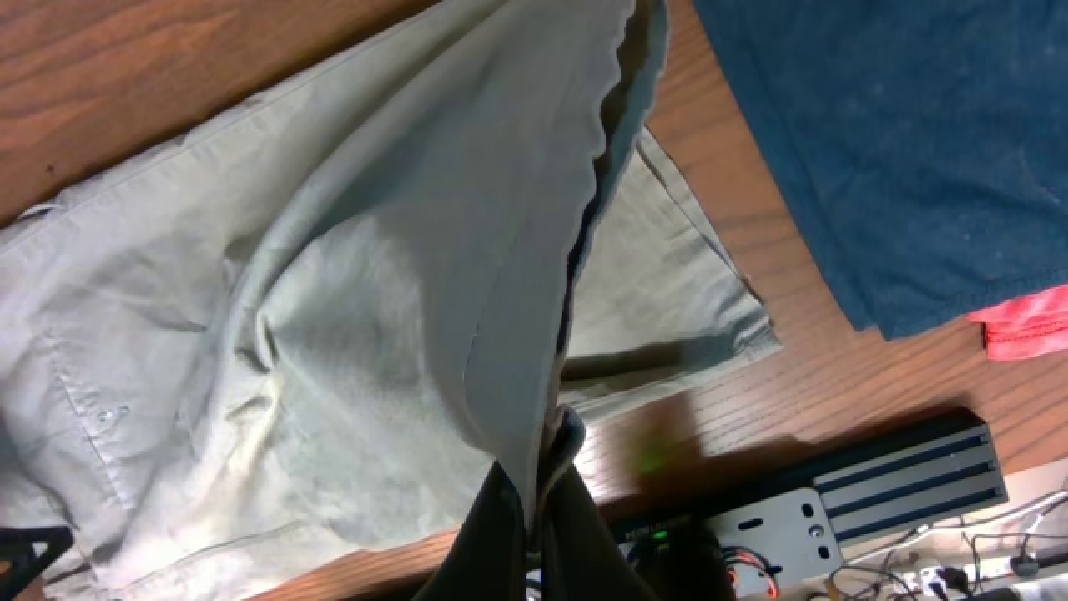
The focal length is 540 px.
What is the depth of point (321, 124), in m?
0.31
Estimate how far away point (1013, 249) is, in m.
0.29
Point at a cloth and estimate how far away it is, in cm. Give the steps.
Location: (284, 294)
Edges: (269, 91), (426, 535)
Size in pixels = sqrt((426 - 269)^2 + (535 - 91)^2) = 471 px
Actual size ≈ 30.0 cm
Depth = focal length * actual size / size in pixels = 540 * 30.0 / 471 = 34.4 cm
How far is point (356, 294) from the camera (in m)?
0.33
